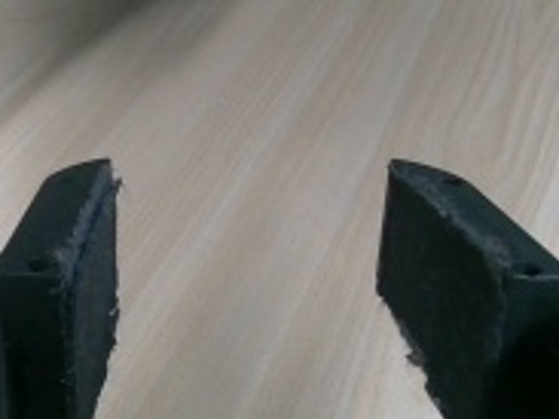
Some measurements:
In this image, which is closer: the spot at (242, 249) or the spot at (523, 414)?
the spot at (523, 414)
If I'm looking through this camera, how far away is the spot at (474, 133)?
25.0 centimeters
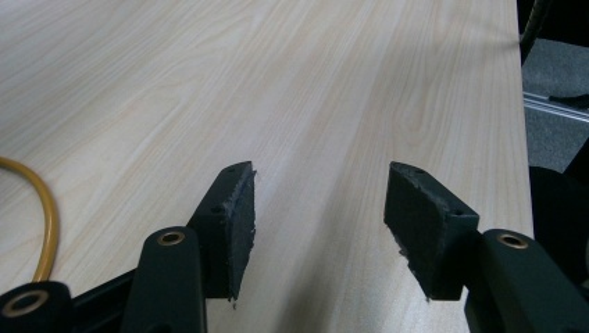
In this image, which is closer: the spot at (474, 176) or the spot at (552, 56)?
the spot at (474, 176)
If I'm looking through this camera, how far away is the spot at (282, 103)?
21.6 centimeters
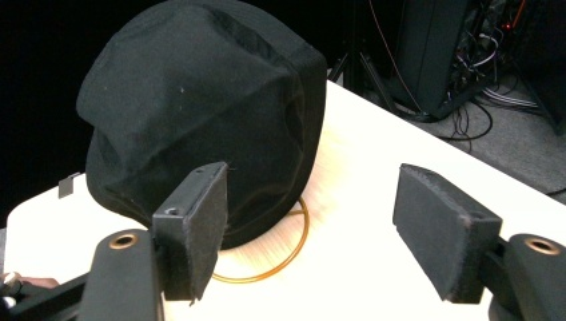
In this image, which is closer: the spot at (171, 258) or the spot at (243, 296)?
the spot at (171, 258)
If I'm looking through this camera, how far away is the spot at (406, 79)?
137.3 centimeters
